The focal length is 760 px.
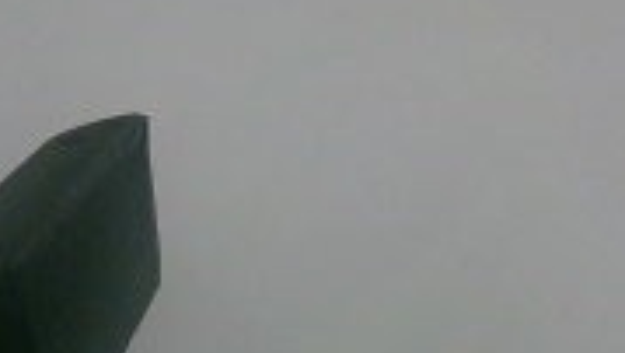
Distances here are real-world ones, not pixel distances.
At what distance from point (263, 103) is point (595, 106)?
0.113 metres

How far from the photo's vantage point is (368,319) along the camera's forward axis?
0.196 m

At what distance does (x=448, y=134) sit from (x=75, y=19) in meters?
0.136

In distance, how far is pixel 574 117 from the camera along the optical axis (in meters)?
0.251

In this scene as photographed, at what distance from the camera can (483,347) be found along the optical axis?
0.192 m

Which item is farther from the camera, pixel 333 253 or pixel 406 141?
pixel 406 141

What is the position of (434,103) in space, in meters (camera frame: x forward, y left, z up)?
(0.253, -0.041, 0.025)

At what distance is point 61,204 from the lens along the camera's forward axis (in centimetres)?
8.0

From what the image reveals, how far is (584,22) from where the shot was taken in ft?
0.942

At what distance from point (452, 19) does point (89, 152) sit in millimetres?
216

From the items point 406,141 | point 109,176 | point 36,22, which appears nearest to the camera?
point 109,176

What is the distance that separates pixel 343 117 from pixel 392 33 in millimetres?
49

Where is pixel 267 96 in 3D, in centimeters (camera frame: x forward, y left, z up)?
(25.1, 1.4, 2.6)

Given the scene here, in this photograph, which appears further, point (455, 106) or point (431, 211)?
point (455, 106)

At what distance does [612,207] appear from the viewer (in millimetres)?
225

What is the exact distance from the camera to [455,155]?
0.237 m

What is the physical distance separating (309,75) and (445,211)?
0.070m

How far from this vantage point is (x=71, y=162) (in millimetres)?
89

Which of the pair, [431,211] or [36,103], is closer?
[431,211]

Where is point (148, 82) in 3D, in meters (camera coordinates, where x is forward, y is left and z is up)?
(0.253, 0.053, 0.031)

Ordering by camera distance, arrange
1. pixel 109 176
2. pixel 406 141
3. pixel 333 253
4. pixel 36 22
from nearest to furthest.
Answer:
pixel 109 176
pixel 333 253
pixel 406 141
pixel 36 22

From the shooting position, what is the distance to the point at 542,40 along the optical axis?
278mm

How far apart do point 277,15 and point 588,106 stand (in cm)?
11.6
